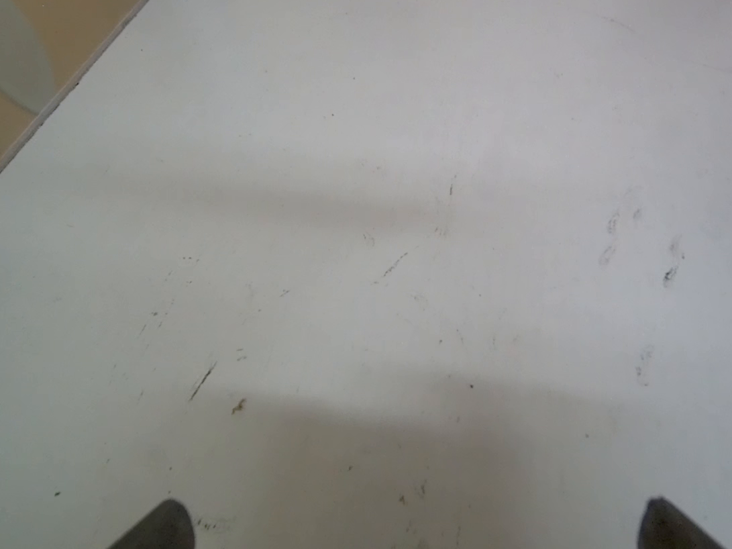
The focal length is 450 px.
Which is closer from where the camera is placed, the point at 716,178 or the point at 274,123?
the point at 716,178

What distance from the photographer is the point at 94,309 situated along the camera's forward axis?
19.7 centimetres

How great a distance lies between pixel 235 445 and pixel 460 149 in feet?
0.510

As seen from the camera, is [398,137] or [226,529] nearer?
[226,529]

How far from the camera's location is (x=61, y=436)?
0.170 metres

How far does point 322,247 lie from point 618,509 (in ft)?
0.461

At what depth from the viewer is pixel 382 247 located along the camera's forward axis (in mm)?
193

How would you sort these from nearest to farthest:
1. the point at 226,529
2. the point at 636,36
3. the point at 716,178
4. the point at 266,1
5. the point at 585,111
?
the point at 226,529 < the point at 716,178 < the point at 585,111 < the point at 636,36 < the point at 266,1

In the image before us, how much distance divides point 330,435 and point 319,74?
192mm

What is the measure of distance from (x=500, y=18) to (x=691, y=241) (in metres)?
0.178

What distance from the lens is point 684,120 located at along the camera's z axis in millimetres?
208

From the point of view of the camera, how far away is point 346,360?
168 millimetres

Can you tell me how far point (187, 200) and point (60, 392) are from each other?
89 millimetres

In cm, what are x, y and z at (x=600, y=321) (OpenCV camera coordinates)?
(8.9, 1.7, 16.1)

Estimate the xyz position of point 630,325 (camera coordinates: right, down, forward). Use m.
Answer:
(0.100, 0.018, 0.158)

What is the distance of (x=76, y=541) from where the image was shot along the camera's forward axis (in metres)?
0.151

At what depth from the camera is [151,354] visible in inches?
7.16

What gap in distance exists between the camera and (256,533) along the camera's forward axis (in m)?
0.143

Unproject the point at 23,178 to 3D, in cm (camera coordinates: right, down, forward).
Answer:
(-16.8, -4.5, 24.5)

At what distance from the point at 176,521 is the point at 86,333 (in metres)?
0.123

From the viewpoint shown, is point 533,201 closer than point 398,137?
Yes

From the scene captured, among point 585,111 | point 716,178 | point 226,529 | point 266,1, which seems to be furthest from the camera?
point 266,1

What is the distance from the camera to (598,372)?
0.151 m
